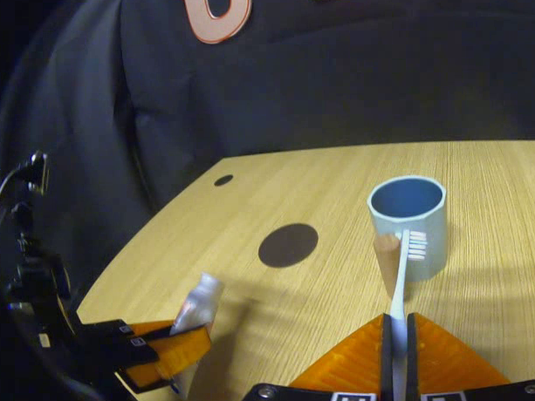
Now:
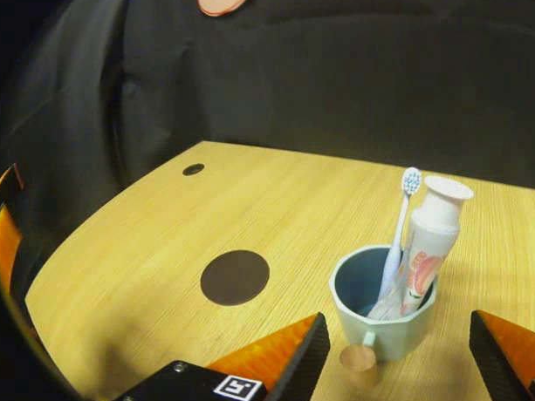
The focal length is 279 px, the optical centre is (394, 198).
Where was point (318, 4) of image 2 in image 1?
[310, 21]
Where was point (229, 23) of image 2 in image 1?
[229, 48]
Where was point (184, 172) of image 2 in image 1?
[215, 184]
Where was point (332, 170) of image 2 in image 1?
[349, 156]
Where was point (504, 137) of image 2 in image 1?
[483, 101]
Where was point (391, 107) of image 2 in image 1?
[387, 95]
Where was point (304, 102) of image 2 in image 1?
[312, 104]
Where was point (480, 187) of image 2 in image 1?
[475, 145]
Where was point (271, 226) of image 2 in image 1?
[310, 202]
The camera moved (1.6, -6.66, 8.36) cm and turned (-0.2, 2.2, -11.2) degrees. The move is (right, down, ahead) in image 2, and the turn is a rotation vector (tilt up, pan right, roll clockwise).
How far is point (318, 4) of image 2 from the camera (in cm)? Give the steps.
In image 1: (310, 21)
Lens distortion: too large to triangulate
Depth by eye ≈ 32.8 cm
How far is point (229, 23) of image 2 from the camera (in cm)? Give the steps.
In image 1: (229, 48)
Lens distortion: too large to triangulate
Depth by eye ≈ 37.9 cm
